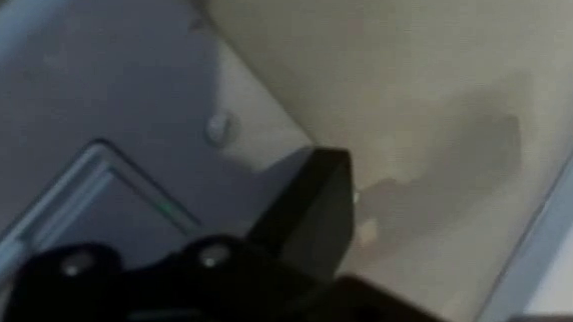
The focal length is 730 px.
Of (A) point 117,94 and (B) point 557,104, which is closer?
(A) point 117,94

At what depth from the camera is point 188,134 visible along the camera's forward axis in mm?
133

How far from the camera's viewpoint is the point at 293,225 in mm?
123

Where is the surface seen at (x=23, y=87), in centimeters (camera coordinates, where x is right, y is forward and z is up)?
(-3.8, 11.6, 1.1)

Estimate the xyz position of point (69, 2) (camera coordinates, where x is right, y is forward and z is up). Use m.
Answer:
(-0.033, 0.117, 0.025)

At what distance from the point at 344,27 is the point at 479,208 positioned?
7.1 centimetres

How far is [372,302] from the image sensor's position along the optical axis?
0.304 feet

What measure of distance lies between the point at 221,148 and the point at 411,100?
0.182 feet

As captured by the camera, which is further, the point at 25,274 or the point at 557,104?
the point at 557,104

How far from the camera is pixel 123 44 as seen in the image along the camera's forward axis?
12.3 centimetres

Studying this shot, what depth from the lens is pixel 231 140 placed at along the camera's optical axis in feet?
0.455

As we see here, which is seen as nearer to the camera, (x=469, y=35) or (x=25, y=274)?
(x=25, y=274)

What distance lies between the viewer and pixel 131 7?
0.122m

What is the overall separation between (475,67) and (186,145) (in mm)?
87

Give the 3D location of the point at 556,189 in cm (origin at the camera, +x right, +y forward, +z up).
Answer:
(8.2, 21.7, -0.9)

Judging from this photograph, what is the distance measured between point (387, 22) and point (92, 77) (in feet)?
0.229

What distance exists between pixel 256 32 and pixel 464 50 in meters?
0.063

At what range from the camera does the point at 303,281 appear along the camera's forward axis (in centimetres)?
10.5

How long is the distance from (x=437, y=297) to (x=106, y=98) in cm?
10.7

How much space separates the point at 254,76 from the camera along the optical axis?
0.141 metres

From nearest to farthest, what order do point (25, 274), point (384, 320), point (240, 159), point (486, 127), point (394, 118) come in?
point (384, 320), point (25, 274), point (240, 159), point (394, 118), point (486, 127)

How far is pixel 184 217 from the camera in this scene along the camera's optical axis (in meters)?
0.134

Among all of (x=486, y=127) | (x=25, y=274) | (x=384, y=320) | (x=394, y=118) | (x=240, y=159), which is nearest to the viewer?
(x=384, y=320)
